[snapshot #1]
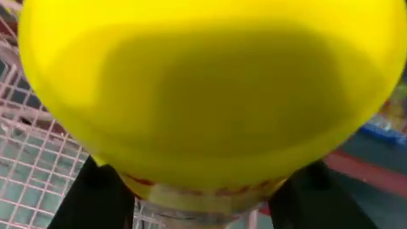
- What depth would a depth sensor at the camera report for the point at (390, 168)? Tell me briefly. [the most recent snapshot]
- 21.6 inches from the camera.
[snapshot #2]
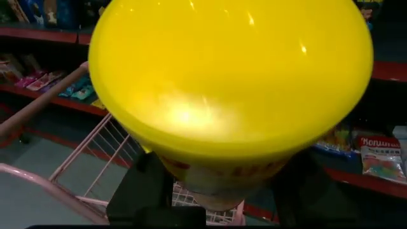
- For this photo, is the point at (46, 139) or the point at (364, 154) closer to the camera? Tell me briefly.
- The point at (364, 154) is in front.
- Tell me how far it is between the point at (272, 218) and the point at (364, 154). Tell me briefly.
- 20.3 inches
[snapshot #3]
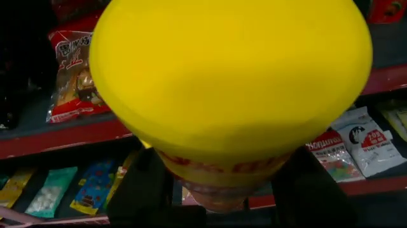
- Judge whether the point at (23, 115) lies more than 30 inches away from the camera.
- No
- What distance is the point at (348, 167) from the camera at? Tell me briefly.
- I'd estimate 25.1 inches.
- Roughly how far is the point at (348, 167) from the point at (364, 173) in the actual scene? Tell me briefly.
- About 1.7 inches.
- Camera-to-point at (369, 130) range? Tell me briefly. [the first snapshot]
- Around 21.8 inches.
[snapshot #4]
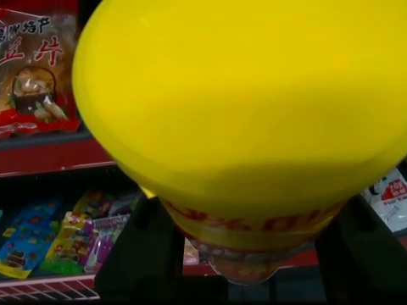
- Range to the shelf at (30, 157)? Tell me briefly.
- 16.5 inches.
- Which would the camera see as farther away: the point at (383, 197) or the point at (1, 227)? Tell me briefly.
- My answer is the point at (1, 227).
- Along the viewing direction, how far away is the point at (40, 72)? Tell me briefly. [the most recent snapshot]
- Roughly 17.1 inches from the viewpoint.
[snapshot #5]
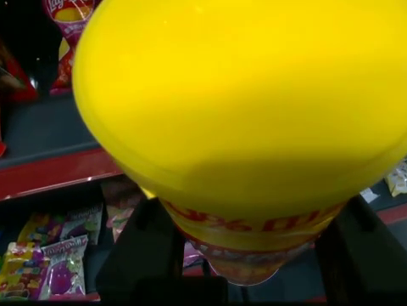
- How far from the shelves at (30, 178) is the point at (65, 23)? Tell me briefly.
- Approximately 9.8 inches.
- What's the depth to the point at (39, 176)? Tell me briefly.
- Its depth is about 14.4 inches.
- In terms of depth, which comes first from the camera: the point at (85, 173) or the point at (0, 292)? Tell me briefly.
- Looks like the point at (85, 173).
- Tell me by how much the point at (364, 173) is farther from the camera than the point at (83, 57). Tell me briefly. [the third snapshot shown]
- Around 6.6 inches deeper.
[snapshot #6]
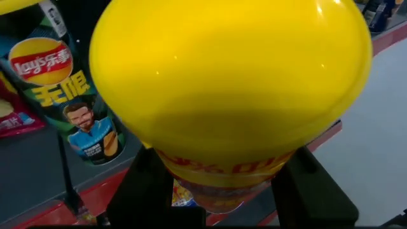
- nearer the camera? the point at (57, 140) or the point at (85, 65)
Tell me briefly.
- The point at (85, 65), it seems.
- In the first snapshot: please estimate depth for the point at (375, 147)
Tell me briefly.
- Estimated at 21.7 inches.
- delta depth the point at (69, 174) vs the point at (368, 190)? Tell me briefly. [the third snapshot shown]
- by 11.2 inches
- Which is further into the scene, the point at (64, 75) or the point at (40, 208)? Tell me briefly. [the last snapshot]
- The point at (40, 208), I'd say.
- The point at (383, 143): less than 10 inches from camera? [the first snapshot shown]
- No
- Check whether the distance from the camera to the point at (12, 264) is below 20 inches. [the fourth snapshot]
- No
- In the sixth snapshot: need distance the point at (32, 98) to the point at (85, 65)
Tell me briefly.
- Around 2.2 inches, point to point.
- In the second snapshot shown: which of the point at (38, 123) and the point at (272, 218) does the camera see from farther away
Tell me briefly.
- The more distant is the point at (38, 123).
